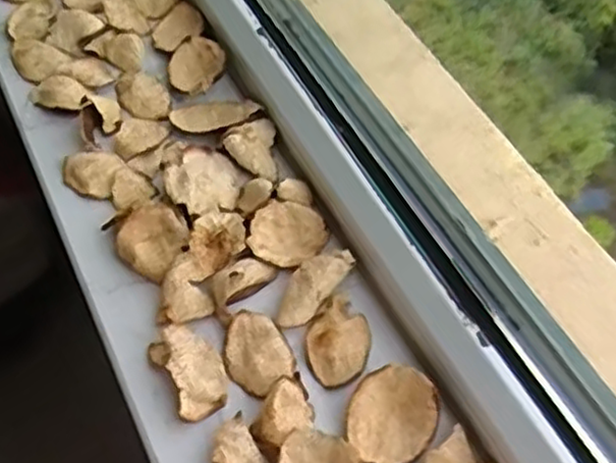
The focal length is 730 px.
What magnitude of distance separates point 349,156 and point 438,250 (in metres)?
0.084

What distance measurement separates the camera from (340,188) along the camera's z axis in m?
0.440

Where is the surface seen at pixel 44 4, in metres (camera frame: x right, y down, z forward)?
(-0.210, -0.181, 0.573)

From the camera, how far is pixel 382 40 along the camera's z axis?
541mm

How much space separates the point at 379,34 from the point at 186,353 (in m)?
0.289

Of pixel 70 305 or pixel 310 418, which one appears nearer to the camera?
pixel 310 418

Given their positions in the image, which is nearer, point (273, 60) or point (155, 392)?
point (155, 392)

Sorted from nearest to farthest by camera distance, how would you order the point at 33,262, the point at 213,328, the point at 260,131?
the point at 213,328
the point at 260,131
the point at 33,262

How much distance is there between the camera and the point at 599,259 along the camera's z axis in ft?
1.627

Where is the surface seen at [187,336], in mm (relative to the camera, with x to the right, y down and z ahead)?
(-66, 58, 399)

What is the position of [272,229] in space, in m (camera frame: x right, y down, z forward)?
(-0.022, -0.001, 0.448)

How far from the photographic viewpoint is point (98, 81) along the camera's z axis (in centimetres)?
51.7

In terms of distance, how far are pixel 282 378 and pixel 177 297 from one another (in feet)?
0.259

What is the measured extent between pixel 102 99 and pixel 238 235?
0.153m

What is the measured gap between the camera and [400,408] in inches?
15.29

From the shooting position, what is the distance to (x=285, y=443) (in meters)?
0.367

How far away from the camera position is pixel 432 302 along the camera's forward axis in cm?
39.1

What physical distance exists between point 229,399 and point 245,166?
15.8 cm

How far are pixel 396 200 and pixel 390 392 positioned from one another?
0.110 meters

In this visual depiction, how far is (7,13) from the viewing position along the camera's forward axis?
1.870ft

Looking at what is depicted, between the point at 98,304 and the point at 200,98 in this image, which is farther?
the point at 200,98

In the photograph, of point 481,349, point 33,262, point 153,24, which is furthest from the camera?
point 33,262

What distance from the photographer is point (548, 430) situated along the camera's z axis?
35.4 centimetres
